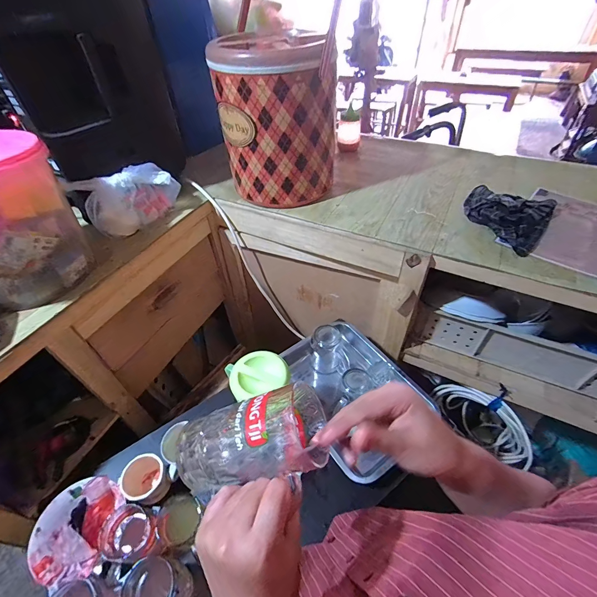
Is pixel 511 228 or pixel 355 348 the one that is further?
pixel 355 348

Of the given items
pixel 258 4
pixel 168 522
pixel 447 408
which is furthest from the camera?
pixel 447 408

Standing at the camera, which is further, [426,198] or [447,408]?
[447,408]

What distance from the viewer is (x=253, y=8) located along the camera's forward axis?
76.1cm

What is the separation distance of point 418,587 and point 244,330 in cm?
101.8

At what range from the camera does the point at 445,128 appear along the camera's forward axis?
1108 mm

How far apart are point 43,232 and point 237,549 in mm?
597

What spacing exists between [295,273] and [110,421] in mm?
612

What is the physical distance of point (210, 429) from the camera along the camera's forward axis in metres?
0.291

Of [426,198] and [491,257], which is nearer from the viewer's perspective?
[491,257]

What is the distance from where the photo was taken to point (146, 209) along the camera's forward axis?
763 millimetres

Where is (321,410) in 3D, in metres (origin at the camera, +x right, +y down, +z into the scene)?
(0.022, 0.110, 0.314)

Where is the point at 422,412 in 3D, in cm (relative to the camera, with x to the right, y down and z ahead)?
(10.8, 9.9, 27.8)

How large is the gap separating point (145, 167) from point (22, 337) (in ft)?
1.402

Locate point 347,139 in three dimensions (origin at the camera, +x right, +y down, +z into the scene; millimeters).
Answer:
(155, -506, 1019)

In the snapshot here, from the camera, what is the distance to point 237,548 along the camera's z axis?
8.61 inches

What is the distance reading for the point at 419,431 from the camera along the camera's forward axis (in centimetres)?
27.2

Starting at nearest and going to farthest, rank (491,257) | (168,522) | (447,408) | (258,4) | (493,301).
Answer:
(168,522)
(491,257)
(258,4)
(493,301)
(447,408)

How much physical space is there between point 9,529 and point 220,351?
737 millimetres

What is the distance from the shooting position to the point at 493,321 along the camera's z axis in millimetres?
796

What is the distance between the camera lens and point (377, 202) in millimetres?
811

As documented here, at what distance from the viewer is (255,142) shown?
2.275 ft

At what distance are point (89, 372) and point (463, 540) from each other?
720 mm
